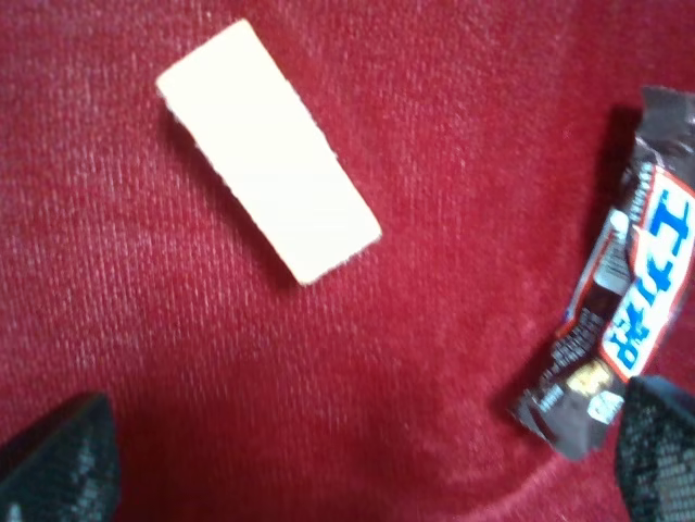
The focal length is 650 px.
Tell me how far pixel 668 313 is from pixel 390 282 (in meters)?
0.085

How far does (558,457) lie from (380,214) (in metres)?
0.115

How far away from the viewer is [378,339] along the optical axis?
8.74 inches

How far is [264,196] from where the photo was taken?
0.557 feet

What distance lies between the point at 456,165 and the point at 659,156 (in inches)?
2.31

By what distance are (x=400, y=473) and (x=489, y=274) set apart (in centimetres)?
7.9

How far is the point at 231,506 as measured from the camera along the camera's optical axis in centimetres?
23.3

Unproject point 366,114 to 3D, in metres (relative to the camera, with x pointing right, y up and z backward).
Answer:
(0.006, 0.046, -0.201)

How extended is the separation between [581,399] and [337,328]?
0.262 ft

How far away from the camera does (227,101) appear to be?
0.162m

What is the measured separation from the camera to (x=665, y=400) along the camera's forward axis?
0.106 meters

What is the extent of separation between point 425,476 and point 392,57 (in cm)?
14.6

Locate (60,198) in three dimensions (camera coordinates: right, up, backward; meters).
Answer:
(-0.086, 0.020, -0.198)

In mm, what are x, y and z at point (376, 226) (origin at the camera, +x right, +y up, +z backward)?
(8, 10, -177)

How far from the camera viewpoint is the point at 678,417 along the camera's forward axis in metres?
0.101

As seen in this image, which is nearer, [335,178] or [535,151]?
[335,178]

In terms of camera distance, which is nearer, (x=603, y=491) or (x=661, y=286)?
(x=661, y=286)

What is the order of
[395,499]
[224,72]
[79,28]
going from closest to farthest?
[224,72], [79,28], [395,499]

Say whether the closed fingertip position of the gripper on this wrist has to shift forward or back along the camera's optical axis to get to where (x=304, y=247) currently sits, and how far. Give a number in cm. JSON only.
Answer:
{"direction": "forward", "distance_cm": 5.5}

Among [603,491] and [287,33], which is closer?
[287,33]

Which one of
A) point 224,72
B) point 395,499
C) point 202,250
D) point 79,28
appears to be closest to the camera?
point 224,72

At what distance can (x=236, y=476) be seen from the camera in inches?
9.06

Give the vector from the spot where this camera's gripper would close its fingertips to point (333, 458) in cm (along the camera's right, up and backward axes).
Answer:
(-0.9, -3.8, -11.3)

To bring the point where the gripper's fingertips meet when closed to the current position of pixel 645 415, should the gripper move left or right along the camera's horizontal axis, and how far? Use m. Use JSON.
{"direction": "right", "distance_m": 0.045}

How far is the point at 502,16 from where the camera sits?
198mm

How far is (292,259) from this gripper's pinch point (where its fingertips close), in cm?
6.7

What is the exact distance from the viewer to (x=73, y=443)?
0.100m
